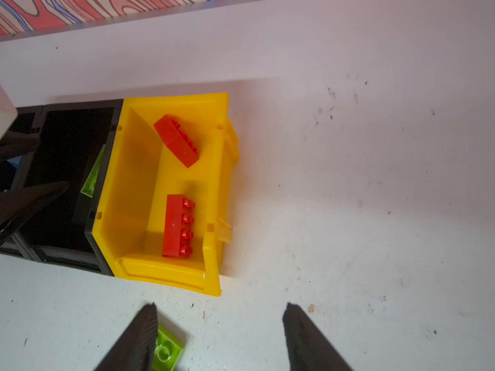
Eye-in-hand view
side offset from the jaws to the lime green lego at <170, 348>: 1.8 inches left
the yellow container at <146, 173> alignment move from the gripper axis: 3.2 inches left, 1.4 inches down
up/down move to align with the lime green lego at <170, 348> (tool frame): 6.6 inches down
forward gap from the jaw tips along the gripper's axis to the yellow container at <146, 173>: 8.0 inches
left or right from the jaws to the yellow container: Left
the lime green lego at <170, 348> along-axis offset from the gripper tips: 3.5 inches
